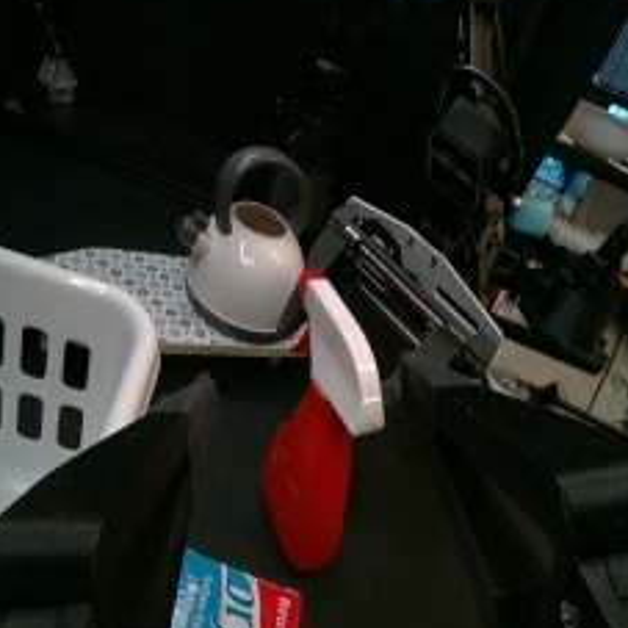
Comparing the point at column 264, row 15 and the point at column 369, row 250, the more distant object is the point at column 264, row 15.
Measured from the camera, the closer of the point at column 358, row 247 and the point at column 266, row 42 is the point at column 358, row 247.
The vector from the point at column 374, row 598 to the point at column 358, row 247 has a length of 0.195m.
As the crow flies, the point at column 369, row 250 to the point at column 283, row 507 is 0.149m.
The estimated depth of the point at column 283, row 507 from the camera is 0.304m.
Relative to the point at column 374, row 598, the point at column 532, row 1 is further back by 0.410m.
